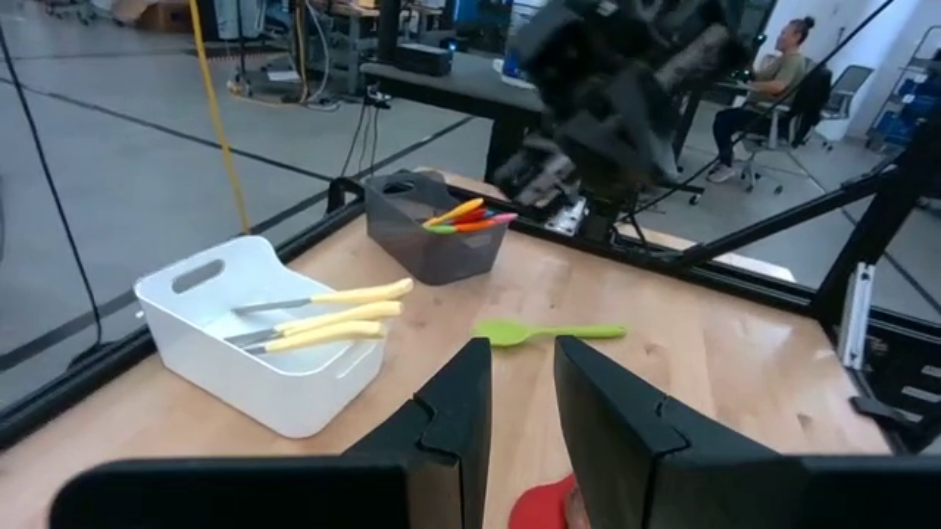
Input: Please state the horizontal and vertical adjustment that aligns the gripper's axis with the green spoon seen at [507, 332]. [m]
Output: right by 0.027, down by 0.201
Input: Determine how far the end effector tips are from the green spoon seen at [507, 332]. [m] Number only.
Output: 0.445
